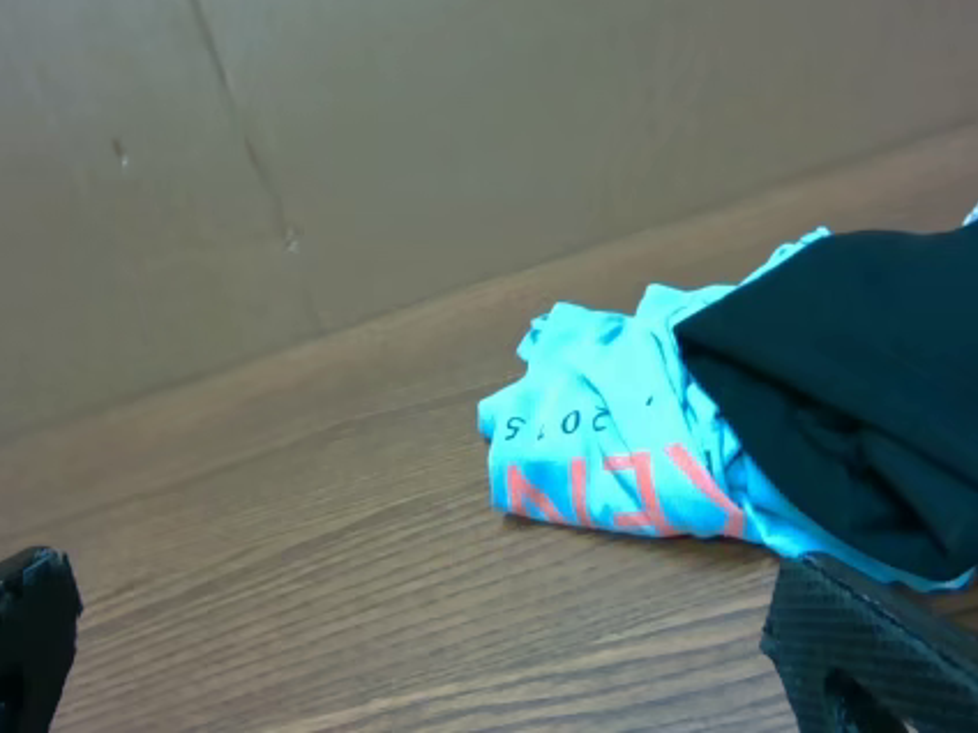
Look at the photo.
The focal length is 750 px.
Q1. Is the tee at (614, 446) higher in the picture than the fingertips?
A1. Yes

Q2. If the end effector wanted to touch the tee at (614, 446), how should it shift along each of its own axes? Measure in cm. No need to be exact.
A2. 8 centimeters to the right, 12 centimeters down, 21 centimeters forward

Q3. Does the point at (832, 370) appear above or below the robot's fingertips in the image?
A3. Above

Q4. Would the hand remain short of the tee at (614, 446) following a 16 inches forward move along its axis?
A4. No

